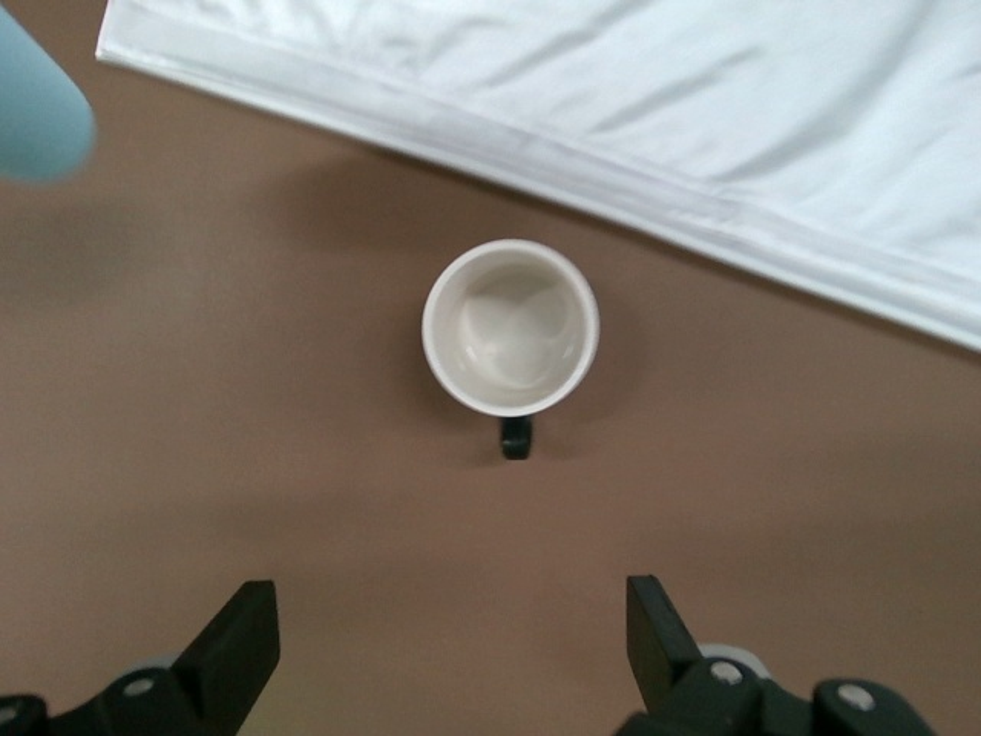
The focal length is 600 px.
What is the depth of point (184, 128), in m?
0.425
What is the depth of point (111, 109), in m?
0.432
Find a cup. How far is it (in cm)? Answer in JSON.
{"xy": [509, 315], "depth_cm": 39.1}
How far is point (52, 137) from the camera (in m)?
0.247
